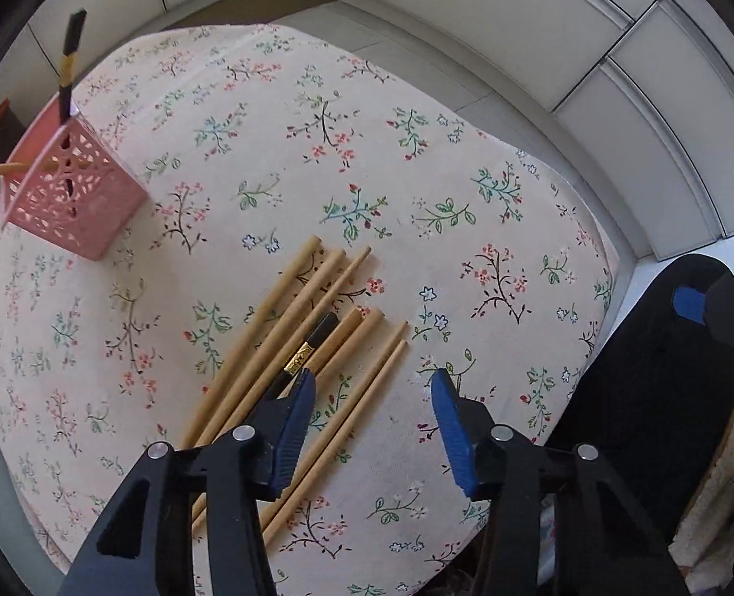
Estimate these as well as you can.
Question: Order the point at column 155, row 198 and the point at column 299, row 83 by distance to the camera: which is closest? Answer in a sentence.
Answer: Between the point at column 155, row 198 and the point at column 299, row 83, the one closer to the camera is the point at column 155, row 198.

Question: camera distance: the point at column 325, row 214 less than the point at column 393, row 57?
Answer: Yes

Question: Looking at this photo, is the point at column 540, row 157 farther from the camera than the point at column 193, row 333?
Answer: Yes

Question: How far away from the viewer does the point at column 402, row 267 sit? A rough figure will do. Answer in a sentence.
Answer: From the viewpoint of this photo, the point at column 402, row 267 is 18 cm away.

